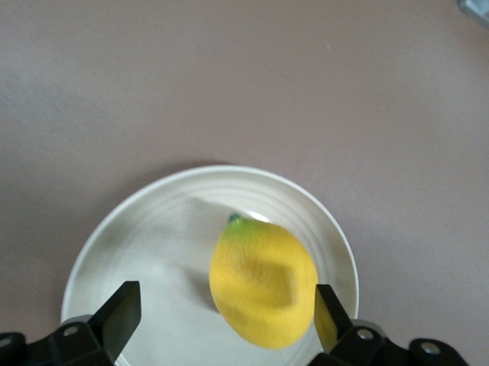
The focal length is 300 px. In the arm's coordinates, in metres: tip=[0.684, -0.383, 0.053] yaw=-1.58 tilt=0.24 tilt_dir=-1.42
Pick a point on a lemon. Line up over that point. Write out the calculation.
Lemon: at (263, 282)
Spot straight below the gripper: (226, 293)
Gap right in the image ~ 0.020 m
Gap up in the image ~ 0.007 m
Image right, in the arm's axes = (cos(yaw), sin(yaw)) = (cos(-1.58), sin(-1.58)) = (-0.009, -1.000)
Image up, in the arm's axes = (-sin(yaw), cos(yaw)) = (1.000, -0.009)
Move = gap right * image right + gap up * image up = 0.020 * (-0.009, -1.000) + 0.007 * (1.000, -0.009) = (0.007, -0.020) m
Target = tip + move = (0.684, -0.383) + (0.007, -0.020) = (0.691, -0.403) m
Length of the move = sqrt(0.007**2 + (-0.020)**2) = 0.021 m
Lined up to begin with (within 0.02 m)? 0.021 >= 0.02, so no
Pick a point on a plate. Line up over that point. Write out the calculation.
Plate: at (138, 244)
Spot straight below the gripper: (226, 293)
Gap right in the image ~ -0.052 m
Gap up in the image ~ 0.023 m
Image right, in the arm's axes = (cos(yaw), sin(yaw)) = (cos(-1.58), sin(-1.58)) = (-0.009, -1.000)
Image up, in the arm's axes = (-sin(yaw), cos(yaw)) = (1.000, -0.009)
Move = gap right * image right + gap up * image up = -0.052 * (-0.009, -1.000) + 0.023 * (1.000, -0.009) = (0.023, 0.052) m
Target = tip + move = (0.684, -0.383) + (0.023, 0.052) = (0.707, -0.331) m
Length of the move = sqrt(0.023**2 + 0.052**2) = 0.057 m
Lined up to begin with (within 0.02 m)? 0.057 >= 0.02, so no
